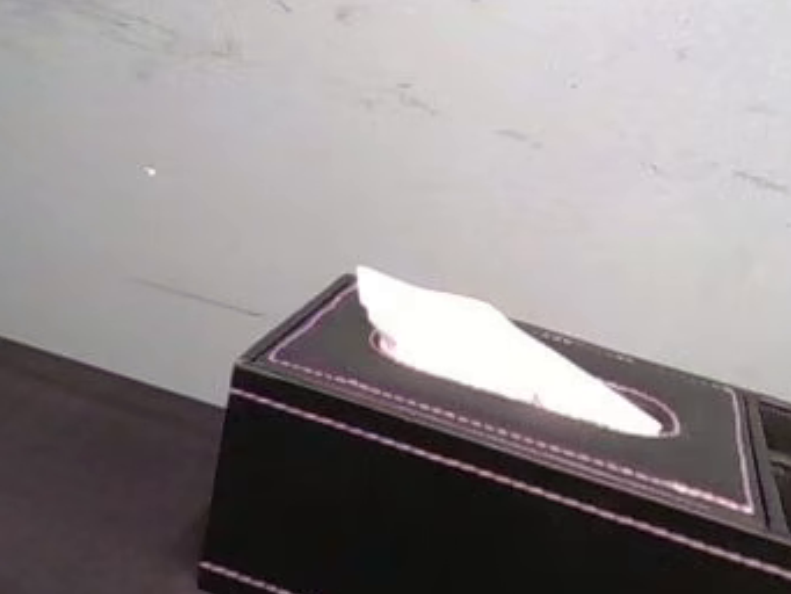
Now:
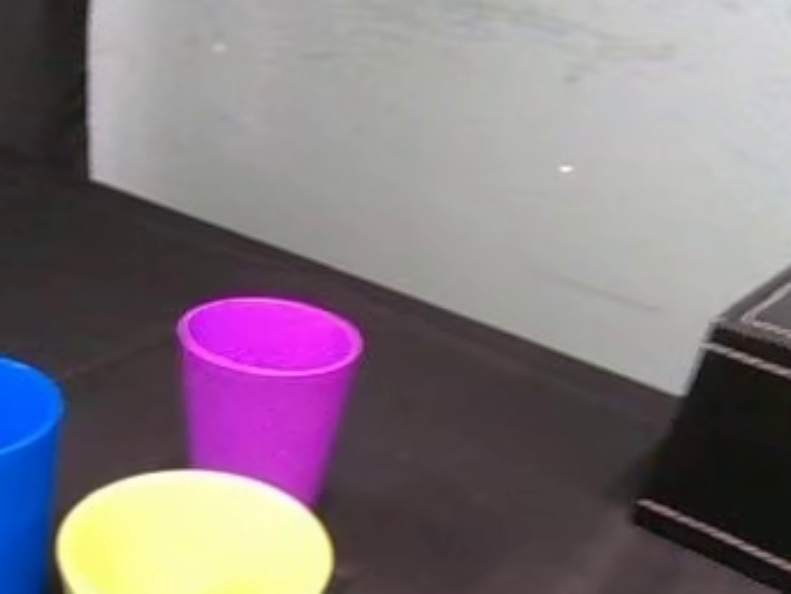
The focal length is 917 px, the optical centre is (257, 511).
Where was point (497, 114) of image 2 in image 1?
[72, 113]
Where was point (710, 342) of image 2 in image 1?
[234, 386]
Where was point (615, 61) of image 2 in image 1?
[182, 57]
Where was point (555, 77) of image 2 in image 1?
[125, 73]
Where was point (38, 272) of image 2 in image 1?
out of view
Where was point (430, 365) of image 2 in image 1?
out of view
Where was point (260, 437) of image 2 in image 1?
out of view
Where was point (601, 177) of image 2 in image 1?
[186, 179]
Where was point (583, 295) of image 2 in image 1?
[187, 303]
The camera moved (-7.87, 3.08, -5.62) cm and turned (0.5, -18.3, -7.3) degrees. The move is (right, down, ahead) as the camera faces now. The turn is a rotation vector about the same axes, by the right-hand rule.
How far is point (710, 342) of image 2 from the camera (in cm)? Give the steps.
Match in image 1: (234, 386)
Lens distortion: small
Corrected for the turn = (234, 386) rotated by (-0.5, 18.3, 7.3) degrees = (551, 406)
Disparity in x = 551 - 710 = -159 px
Pixels from centre = 551 - 257 = 294 px
Depth = (focal length * move right - pixels from centre * move ahead) / disparity = (917 * (-7.87) - 294 * (-5.62)) / (-159) = (-7216.79 - (-1652.28)) / (-159) = -5564.51 / (-159) = 35.0 cm
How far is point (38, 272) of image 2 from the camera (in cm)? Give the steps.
Match in image 1: out of view, so can't triangulate
Depth by eye ~ 56.5 cm
